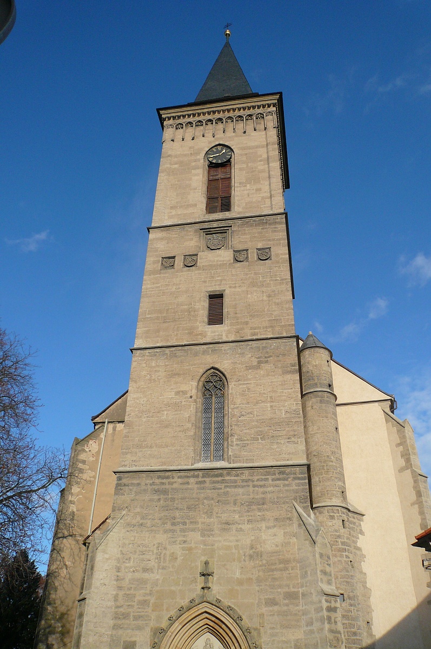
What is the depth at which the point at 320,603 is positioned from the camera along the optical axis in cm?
958

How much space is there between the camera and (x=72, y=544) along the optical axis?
42.4 feet

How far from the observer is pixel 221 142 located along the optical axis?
19.0 meters

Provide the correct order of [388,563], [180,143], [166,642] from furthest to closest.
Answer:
[180,143] → [388,563] → [166,642]

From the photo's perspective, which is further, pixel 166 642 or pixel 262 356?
pixel 262 356

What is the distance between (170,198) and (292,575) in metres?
12.0

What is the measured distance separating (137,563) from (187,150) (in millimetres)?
13754

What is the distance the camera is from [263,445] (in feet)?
39.2

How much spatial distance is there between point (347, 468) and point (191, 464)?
16.1ft

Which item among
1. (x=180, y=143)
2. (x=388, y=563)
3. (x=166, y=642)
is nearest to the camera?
(x=166, y=642)

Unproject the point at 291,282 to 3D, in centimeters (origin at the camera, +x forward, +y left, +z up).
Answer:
(1583, -222, 124)

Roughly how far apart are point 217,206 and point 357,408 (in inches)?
299

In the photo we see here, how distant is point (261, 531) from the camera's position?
1086 cm

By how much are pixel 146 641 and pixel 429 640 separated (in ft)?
20.9

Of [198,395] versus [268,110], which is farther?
[268,110]

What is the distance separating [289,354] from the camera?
521 inches

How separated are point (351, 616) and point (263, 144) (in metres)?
14.4

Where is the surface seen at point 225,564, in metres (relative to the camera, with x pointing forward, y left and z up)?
(10.64, -0.19, -4.73)

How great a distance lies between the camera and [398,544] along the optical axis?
13.1 metres

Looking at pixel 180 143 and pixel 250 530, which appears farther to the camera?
pixel 180 143

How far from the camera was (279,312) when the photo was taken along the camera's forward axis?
46.2ft

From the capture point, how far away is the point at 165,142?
64.5 feet

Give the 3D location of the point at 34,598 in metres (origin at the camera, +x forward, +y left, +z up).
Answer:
(17.22, 5.76, -8.73)
